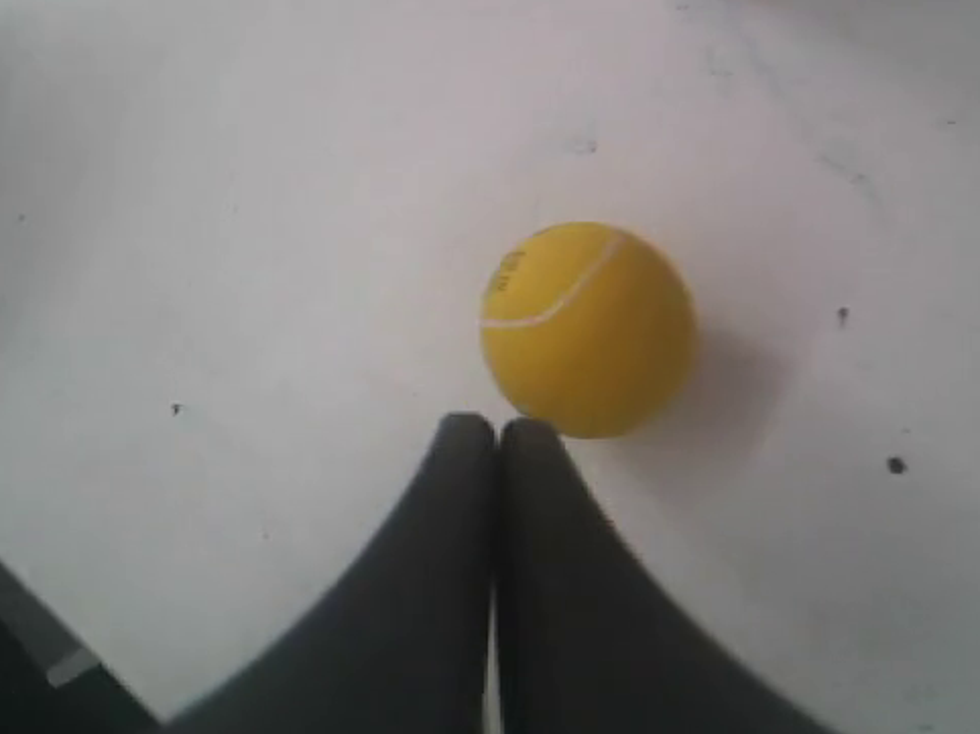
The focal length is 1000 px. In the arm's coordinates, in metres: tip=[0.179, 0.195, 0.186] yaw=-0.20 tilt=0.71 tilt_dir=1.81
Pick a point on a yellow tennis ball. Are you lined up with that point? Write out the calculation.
Yellow tennis ball: pixel (588, 316)
Going straight down, the gripper lands at: (698, 506)
Offset right in the picture ≈ -0.016 m
Offset up in the picture ≈ 0.044 m
Picture right, in the arm's axes = (cos(yaw), sin(yaw)) = (cos(-0.20), sin(-0.20)) = (0.980, -0.199)
Picture up, in the arm's axes = (-sin(yaw), cos(yaw)) = (0.199, 0.980)
Move = offset right × picture right + offset up × picture up = -0.016 × (0.980, -0.199) + 0.044 × (0.199, 0.980) = (-0.007, 0.046) m
New position = tip + move = (0.179, 0.195) + (-0.007, 0.046) = (0.172, 0.241) m
Distance to move = √((-0.007)² + 0.046²) = 0.047 m
Lined up (within 0.02 m)? 0.047 ≥ 0.02, so no
